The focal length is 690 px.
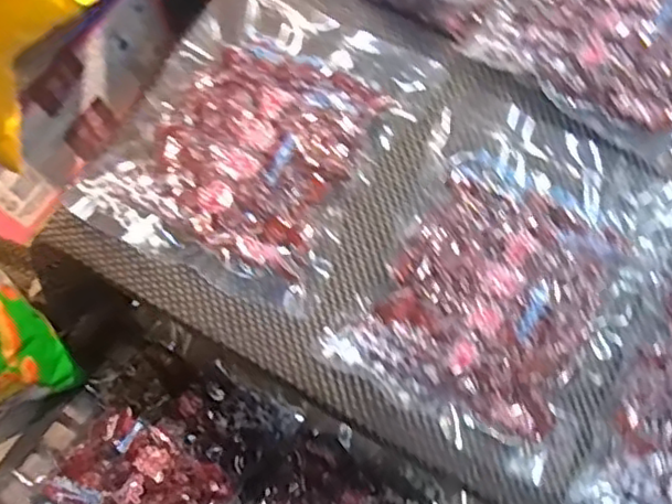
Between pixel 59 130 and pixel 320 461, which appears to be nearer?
pixel 320 461

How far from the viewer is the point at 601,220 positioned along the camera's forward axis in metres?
0.499

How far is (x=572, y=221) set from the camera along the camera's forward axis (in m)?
0.496

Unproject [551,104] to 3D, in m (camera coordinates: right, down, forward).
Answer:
(0.168, -0.111, 0.540)

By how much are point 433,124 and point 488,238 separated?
11.0 cm

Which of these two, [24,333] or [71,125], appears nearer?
[24,333]

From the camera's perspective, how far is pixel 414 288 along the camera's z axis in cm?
47.3

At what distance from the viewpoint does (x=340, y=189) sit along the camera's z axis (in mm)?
529

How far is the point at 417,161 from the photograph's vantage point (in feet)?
1.781

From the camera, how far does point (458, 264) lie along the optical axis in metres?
0.485

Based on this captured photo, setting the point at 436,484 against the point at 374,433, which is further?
the point at 436,484

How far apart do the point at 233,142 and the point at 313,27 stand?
0.131 metres

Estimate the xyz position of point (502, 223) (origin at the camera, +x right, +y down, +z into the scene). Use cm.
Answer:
(12.1, -1.8, 49.5)

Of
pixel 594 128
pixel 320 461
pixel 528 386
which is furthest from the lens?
pixel 320 461

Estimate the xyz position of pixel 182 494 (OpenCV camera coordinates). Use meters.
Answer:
(-0.131, 0.212, 0.579)

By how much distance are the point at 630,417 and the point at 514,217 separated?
0.161 m

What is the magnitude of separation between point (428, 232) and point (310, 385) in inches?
5.49

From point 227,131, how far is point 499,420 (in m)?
0.285

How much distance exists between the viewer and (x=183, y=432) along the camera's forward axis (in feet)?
1.956

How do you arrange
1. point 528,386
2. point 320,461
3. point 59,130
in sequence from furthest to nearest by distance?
point 59,130 → point 320,461 → point 528,386

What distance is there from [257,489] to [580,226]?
0.347 meters

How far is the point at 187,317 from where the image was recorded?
0.516 metres

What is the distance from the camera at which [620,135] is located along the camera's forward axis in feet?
1.689
